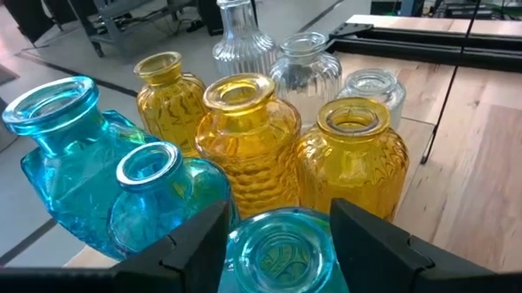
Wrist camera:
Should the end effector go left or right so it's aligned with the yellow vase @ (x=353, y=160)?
Right
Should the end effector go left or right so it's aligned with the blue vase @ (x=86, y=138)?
Left
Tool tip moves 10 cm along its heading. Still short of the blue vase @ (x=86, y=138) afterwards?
No
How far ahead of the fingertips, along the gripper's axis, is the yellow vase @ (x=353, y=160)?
0.042 m
